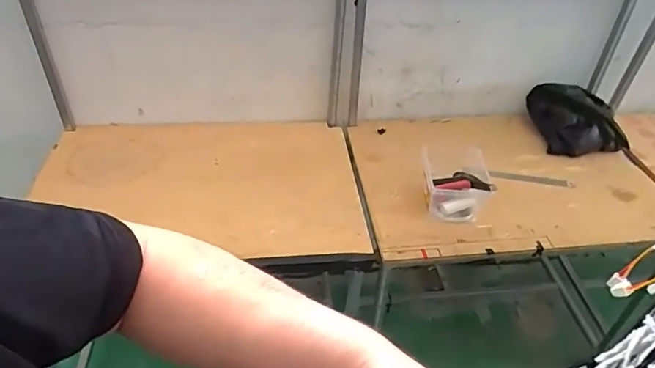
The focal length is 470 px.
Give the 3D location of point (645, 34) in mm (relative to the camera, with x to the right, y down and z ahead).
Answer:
(1016, -476, 1496)

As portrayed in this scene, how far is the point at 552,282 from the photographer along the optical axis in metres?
1.882

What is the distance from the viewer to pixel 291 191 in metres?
1.315

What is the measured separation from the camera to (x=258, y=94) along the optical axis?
4.800ft

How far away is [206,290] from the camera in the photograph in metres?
0.366

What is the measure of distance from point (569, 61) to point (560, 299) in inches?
36.74

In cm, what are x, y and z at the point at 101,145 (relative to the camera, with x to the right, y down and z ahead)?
(-68.8, -11.7, 142.7)

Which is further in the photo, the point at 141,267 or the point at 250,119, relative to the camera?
the point at 250,119

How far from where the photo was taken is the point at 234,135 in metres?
1.421

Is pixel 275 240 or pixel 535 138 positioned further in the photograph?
pixel 535 138

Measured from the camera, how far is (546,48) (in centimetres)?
155.1

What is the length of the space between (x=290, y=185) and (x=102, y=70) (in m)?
0.636

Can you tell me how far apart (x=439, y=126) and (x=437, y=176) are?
1.077 ft

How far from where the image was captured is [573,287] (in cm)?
188.8

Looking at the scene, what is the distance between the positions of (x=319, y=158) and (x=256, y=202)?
0.281 meters

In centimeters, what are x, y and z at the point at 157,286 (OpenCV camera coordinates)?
(-13.3, 8.1, 36.8)

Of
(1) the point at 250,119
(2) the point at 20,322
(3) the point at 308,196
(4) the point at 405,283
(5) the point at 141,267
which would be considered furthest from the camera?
(4) the point at 405,283

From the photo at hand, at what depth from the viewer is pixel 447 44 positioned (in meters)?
1.516

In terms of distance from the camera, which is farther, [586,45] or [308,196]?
[586,45]

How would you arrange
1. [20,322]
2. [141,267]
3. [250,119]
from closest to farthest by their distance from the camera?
[20,322], [141,267], [250,119]

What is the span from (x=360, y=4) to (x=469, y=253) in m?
0.769

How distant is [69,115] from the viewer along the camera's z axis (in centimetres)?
139.9

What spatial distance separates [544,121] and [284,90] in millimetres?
852
